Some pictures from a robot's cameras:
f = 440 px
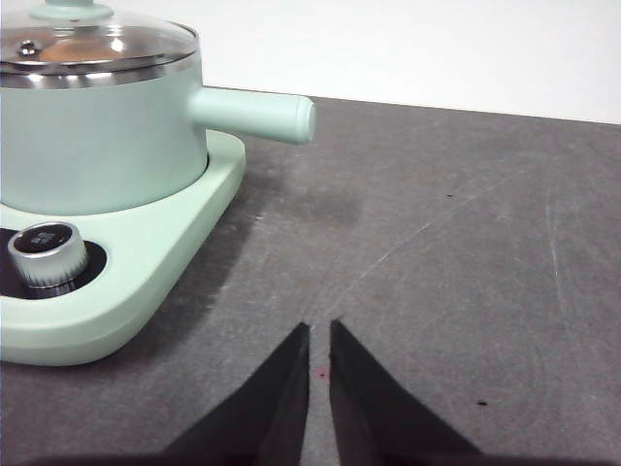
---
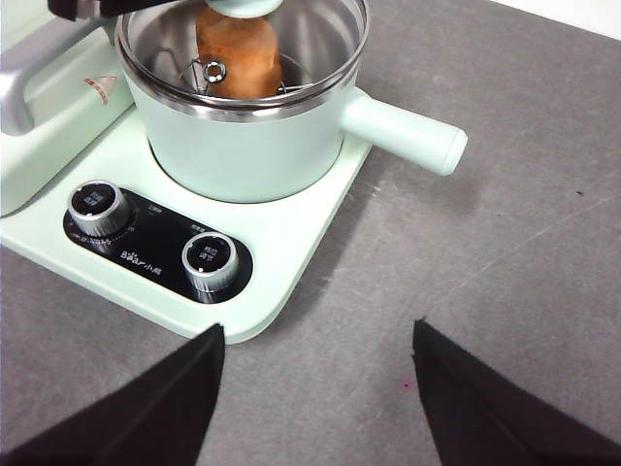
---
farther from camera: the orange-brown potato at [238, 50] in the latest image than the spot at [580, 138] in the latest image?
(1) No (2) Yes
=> (1) No
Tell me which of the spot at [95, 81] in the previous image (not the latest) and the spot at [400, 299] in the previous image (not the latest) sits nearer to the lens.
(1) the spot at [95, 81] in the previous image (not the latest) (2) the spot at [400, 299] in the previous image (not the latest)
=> (1) the spot at [95, 81] in the previous image (not the latest)
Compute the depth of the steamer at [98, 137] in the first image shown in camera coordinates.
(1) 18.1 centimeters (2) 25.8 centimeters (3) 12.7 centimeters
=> (2) 25.8 centimeters
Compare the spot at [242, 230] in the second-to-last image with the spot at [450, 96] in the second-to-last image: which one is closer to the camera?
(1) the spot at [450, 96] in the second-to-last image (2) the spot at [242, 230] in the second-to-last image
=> (2) the spot at [242, 230] in the second-to-last image
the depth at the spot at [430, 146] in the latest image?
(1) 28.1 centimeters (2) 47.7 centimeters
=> (1) 28.1 centimeters
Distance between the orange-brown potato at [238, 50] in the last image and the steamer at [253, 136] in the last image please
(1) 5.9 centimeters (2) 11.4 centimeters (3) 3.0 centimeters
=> (1) 5.9 centimeters
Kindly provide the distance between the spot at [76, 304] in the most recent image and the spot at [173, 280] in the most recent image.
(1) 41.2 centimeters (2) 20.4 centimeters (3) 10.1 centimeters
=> (3) 10.1 centimeters
